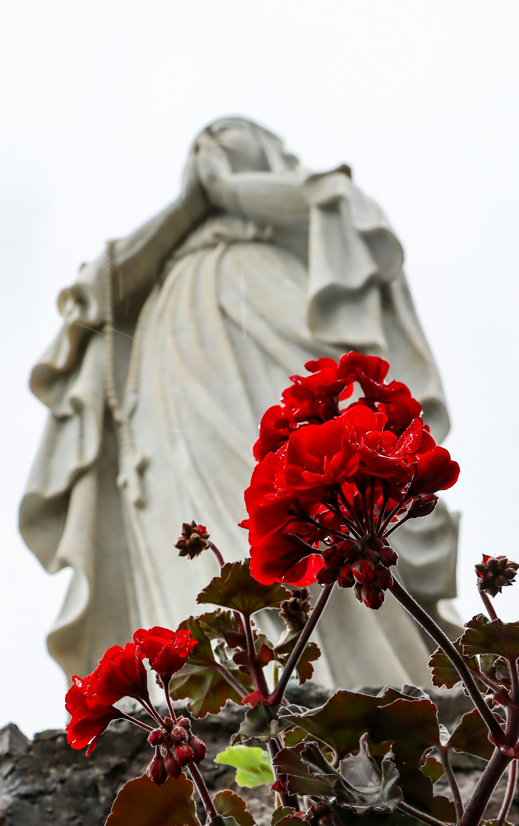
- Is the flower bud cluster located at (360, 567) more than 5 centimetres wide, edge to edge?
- nope
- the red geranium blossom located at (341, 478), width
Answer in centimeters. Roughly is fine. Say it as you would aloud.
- ten centimetres
